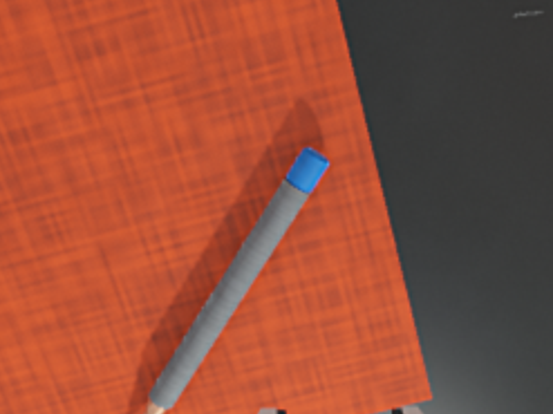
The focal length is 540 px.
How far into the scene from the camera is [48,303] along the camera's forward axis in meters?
0.21

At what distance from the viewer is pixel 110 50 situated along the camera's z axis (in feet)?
0.60

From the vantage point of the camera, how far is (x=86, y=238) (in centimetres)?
20.2

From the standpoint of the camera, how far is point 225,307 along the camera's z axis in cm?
19.7
